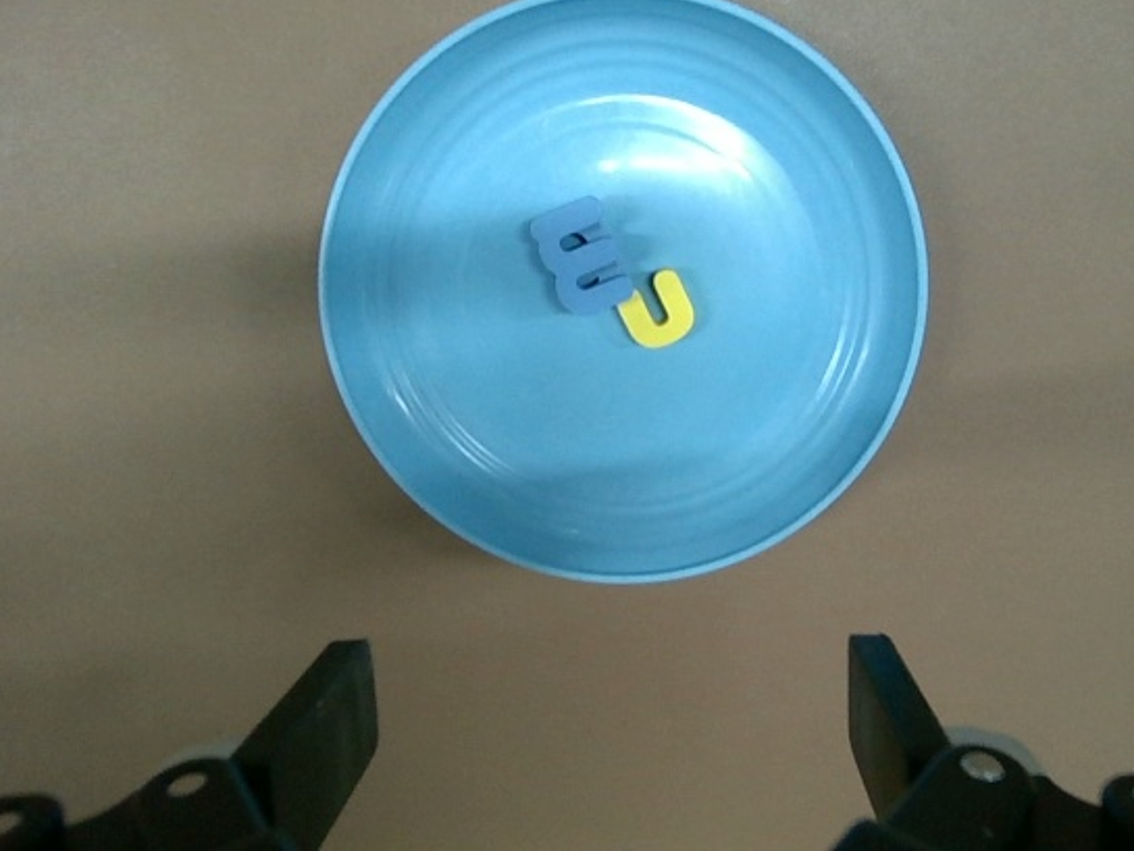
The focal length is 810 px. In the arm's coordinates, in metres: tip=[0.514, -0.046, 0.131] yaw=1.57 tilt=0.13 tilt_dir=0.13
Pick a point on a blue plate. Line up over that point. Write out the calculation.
Blue plate: pixel (589, 454)
Where the gripper would land: (625, 432)
Gap right in the image ≈ -0.013 m
Gap up in the image ≈ -0.008 m
Image right, in the arm's axes = (cos(yaw), sin(yaw)) = (cos(1.57), sin(1.57)) = (0.001, 1.000)
Image up, in the arm's axes = (-sin(yaw), cos(yaw)) = (-1.000, 0.001)
Move = gap right × image right + gap up × image up = -0.013 × (0.001, 1.000) + (-0.008) × (-1.000, 0.001) = (0.008, -0.013) m
Target = tip + move = (0.514, -0.046) + (0.008, -0.013) = (0.522, -0.059) m
Distance to move = √(0.008² + (-0.013)²) = 0.015 m
Lined up to begin with (within 0.02 m)? 0.015 < 0.02, so yes
